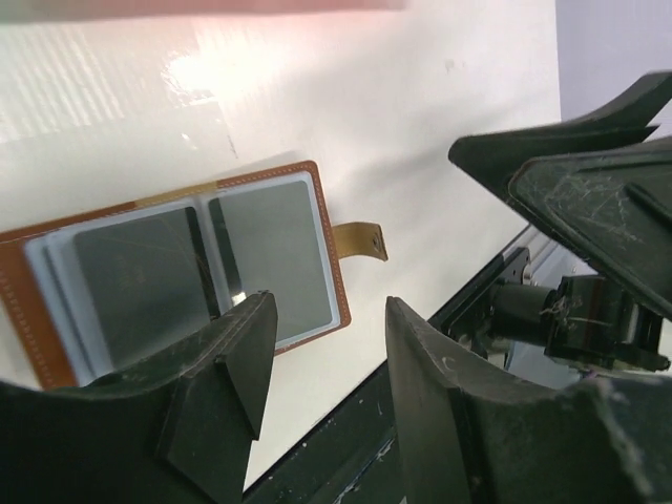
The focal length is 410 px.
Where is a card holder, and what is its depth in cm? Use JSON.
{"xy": [103, 288], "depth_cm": 17.3}
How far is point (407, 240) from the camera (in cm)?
33.7
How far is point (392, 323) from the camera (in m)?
0.13
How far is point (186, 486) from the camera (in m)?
0.07
